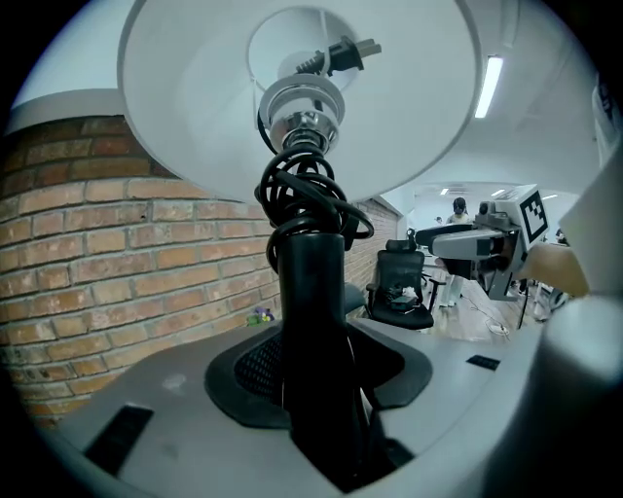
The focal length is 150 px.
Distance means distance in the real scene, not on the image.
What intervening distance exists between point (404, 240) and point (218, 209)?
1787 mm

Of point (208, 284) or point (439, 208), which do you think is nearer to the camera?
point (208, 284)

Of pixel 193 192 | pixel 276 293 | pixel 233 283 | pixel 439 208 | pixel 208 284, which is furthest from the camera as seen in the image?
pixel 439 208

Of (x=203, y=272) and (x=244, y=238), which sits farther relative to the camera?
(x=244, y=238)

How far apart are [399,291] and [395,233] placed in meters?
1.93

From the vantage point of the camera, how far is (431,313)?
39.72 inches

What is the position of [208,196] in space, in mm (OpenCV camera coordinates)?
(-293, -144, 349)

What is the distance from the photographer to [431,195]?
291.1cm

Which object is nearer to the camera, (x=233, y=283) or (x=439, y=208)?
(x=233, y=283)

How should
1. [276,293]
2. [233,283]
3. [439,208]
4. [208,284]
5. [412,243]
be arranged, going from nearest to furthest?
[208,284]
[233,283]
[276,293]
[412,243]
[439,208]

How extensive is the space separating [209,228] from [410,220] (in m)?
3.77

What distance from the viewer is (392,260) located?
59.66 inches

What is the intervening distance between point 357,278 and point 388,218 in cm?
145.9

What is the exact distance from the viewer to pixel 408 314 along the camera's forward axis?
3.343 feet

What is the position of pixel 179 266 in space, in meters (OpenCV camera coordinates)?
(-0.345, 0.048, 0.301)

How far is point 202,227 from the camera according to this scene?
0.35 meters

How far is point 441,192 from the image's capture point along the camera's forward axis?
9.093 ft

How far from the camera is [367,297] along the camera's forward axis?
1.37m

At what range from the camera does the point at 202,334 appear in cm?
33.8

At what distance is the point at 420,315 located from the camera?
0.97 metres

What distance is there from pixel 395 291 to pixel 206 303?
1.52 metres

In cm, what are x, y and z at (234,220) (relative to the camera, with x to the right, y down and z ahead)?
(-24.4, -8.7, 41.6)

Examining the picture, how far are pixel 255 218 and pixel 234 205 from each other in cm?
8.4
